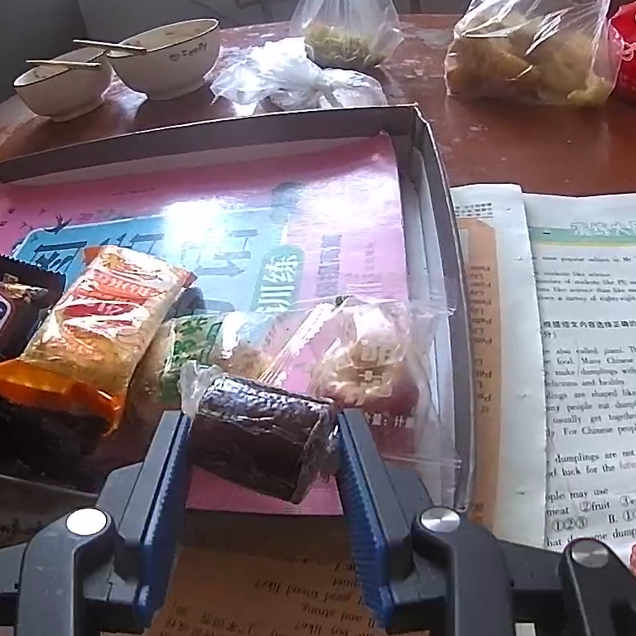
Could you estimate how far the dark brown roll at x=263, y=437 is from the camera? A rough figure will do.
Answer: approximately 4 inches
The dark brown roll at x=263, y=437 less wide than 3 inches?
Answer: yes
